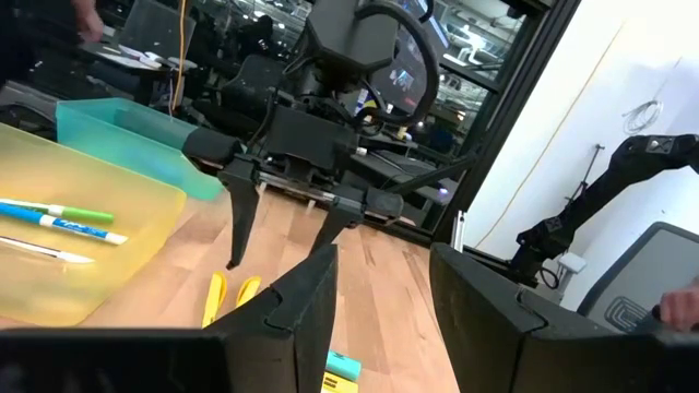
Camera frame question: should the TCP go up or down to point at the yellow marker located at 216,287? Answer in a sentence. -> To point right at the yellow marker located at 216,287, the image-frame shift for the gripper is down.
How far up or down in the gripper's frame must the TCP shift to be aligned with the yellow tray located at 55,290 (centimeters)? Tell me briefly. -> Move 9.4 centimeters down.
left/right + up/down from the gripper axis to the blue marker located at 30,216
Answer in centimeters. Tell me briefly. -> Go 33.5 centimeters left and 8.0 centimeters down.
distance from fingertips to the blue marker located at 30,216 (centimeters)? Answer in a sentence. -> Distance from the claw tips to the blue marker located at 30,216 is estimated at 41.3 centimeters.
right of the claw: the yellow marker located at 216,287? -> no
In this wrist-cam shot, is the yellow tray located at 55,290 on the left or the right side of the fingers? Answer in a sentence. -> With the gripper as reference, the yellow tray located at 55,290 sits to the left.
